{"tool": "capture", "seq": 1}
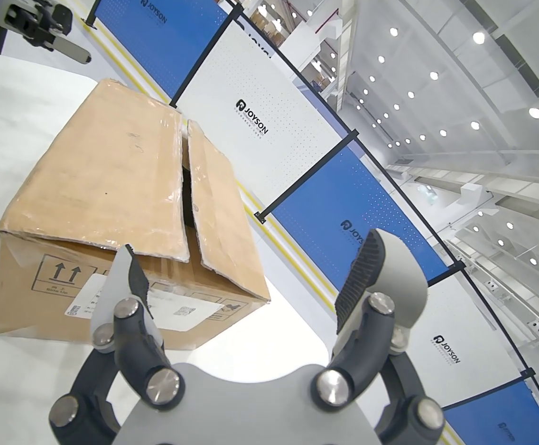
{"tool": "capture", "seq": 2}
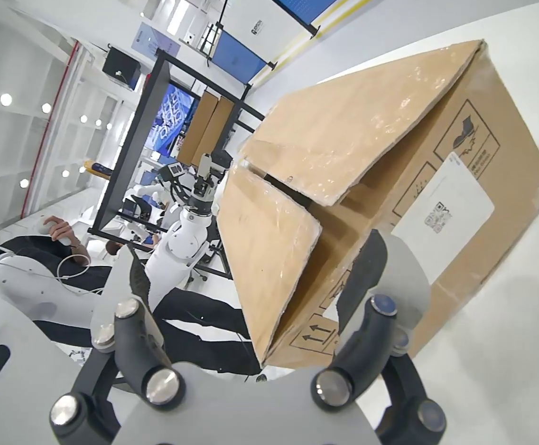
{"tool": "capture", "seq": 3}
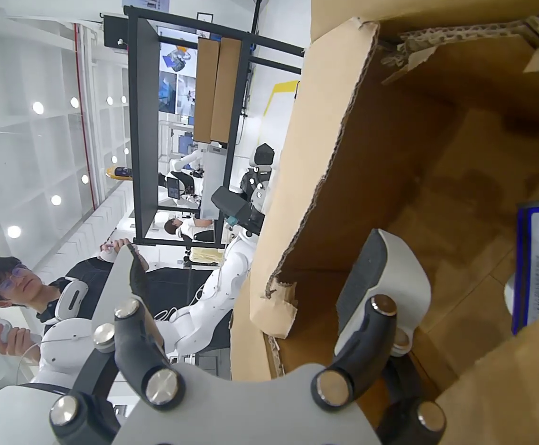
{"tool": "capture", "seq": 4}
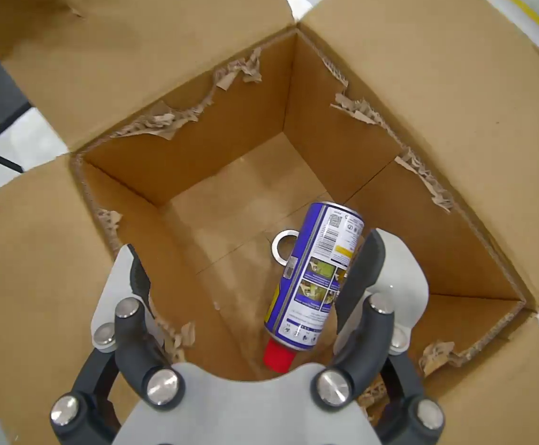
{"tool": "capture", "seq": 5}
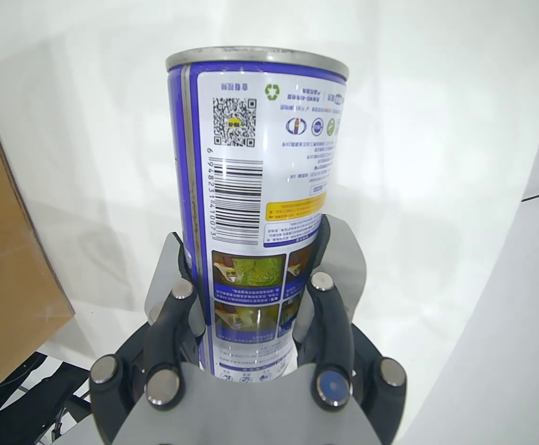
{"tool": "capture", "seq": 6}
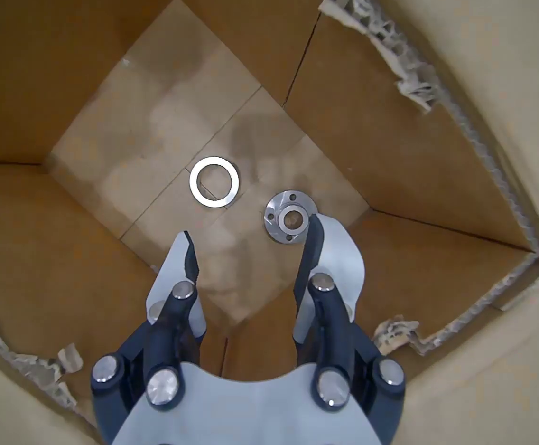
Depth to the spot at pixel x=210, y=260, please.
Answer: 0.27 m
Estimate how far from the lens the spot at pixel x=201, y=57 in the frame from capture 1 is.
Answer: 2.10 m
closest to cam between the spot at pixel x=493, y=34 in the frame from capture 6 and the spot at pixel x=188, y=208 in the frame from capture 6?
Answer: the spot at pixel x=493, y=34 in the frame from capture 6
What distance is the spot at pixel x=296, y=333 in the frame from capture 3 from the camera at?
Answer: 0.22 m
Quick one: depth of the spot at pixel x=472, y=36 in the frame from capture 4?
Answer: 0.18 m
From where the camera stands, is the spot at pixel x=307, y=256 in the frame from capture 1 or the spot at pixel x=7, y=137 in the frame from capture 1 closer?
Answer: the spot at pixel x=7, y=137 in the frame from capture 1
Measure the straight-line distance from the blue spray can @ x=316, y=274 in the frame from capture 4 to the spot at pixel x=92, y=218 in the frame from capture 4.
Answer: 0.20 m
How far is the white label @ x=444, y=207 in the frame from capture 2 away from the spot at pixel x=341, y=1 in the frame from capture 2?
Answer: 3.02 m
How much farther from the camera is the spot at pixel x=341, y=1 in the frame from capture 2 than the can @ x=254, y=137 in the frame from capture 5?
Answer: 2.10 m
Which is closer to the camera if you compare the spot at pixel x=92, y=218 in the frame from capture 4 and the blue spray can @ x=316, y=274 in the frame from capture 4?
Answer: the spot at pixel x=92, y=218 in the frame from capture 4
